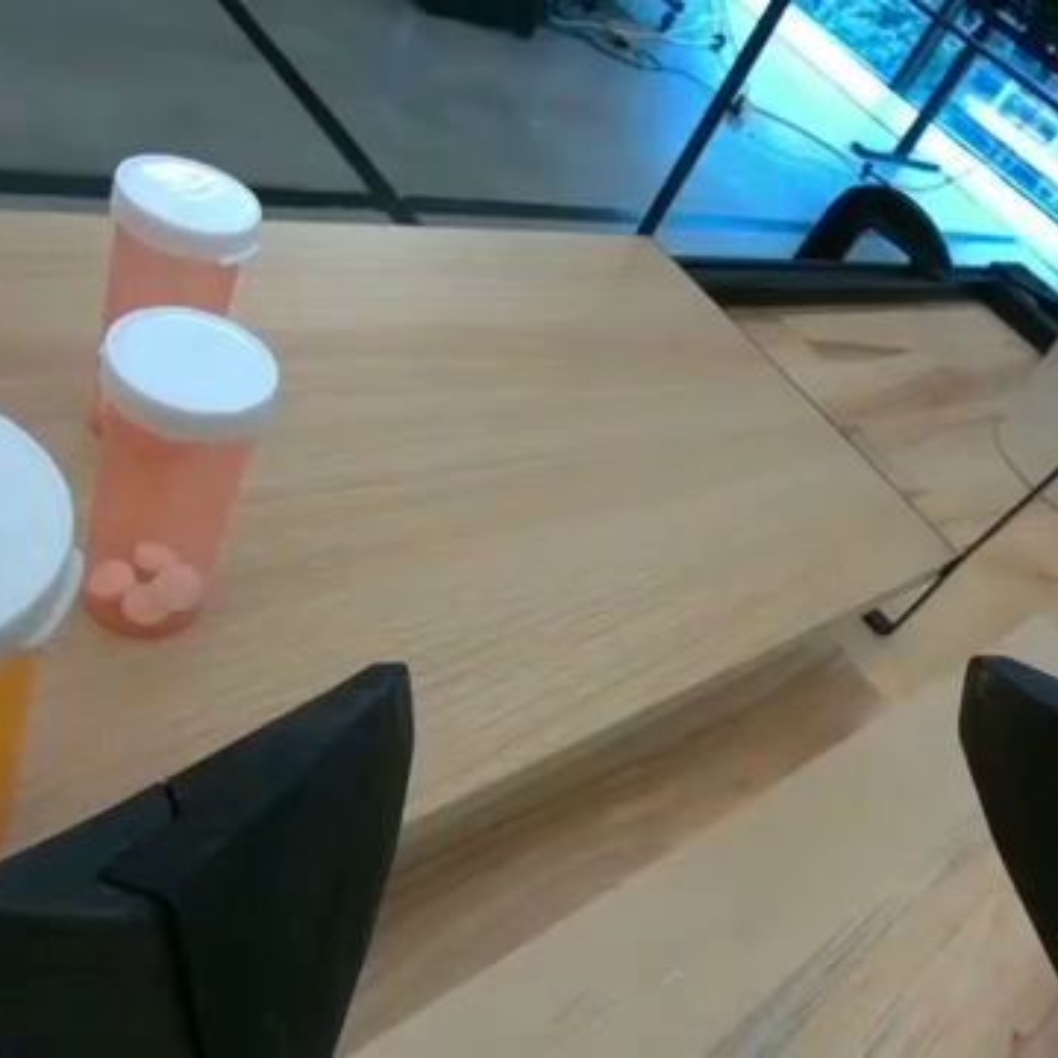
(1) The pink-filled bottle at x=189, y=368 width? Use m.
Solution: About 0.023 metres
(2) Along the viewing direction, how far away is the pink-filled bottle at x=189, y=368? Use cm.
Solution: About 14.9 centimetres
